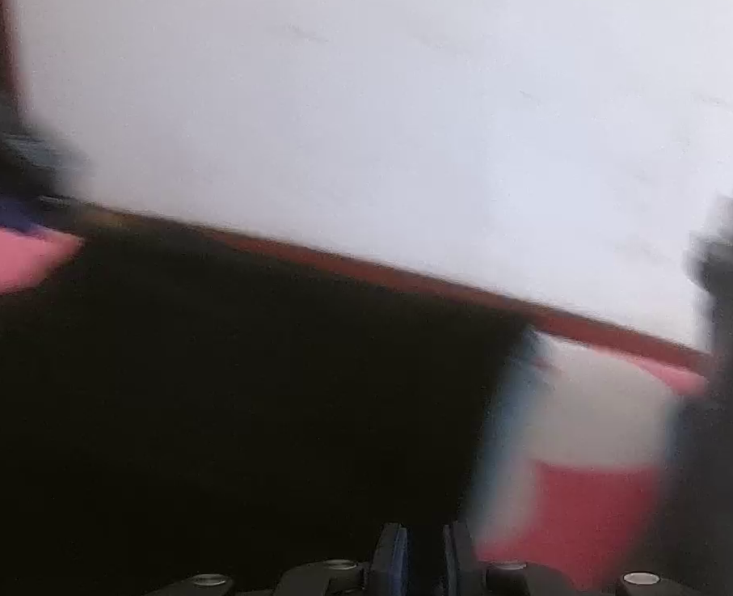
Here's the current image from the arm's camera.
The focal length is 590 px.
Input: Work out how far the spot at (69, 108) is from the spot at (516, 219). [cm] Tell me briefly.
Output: Estimated: 111.7 cm.
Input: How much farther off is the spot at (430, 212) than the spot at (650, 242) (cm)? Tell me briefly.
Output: Approximately 16.2 cm.
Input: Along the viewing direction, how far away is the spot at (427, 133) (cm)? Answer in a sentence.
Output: Its depth is about 102.3 cm.
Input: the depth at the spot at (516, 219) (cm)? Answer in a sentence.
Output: I'd say 104.7 cm.
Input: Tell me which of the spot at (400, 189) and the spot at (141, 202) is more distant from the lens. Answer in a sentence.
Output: The spot at (141, 202) is deeper.
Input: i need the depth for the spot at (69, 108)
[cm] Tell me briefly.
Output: 134.3 cm or so.
